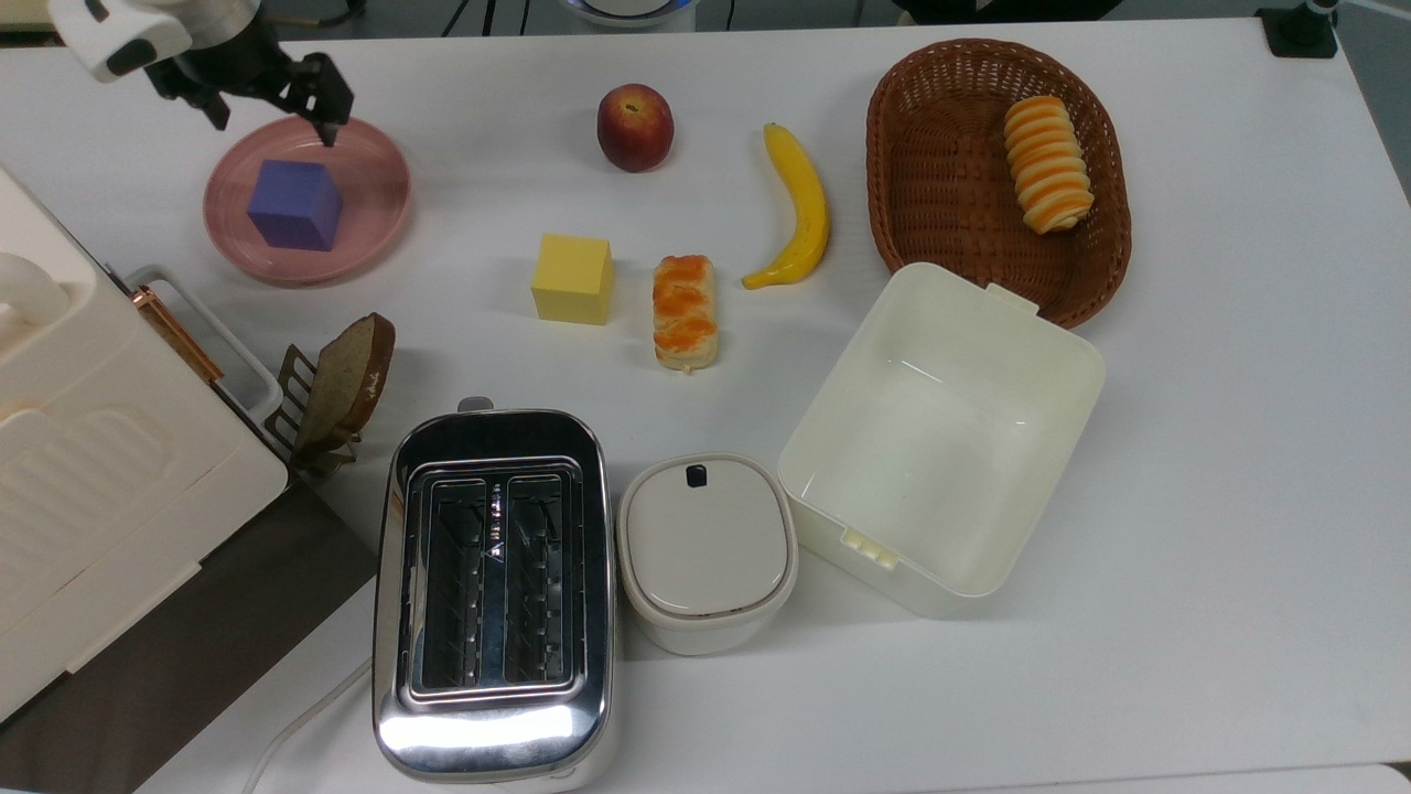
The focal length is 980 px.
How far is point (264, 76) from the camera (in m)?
0.741
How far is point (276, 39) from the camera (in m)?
0.724
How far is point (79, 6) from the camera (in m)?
0.629
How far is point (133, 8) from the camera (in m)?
0.623
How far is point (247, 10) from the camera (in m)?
0.662
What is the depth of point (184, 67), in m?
0.702
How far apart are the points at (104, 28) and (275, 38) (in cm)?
12.2
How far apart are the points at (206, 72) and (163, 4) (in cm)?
8.2
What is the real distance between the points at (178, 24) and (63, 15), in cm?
7.2
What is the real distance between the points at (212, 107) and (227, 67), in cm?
13.0
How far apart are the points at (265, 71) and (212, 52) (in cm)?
5.9
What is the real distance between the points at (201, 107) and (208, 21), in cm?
17.7
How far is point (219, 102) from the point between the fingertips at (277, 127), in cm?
4.6
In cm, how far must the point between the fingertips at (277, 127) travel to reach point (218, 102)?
4.7
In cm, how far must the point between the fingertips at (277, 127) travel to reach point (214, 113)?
4.8
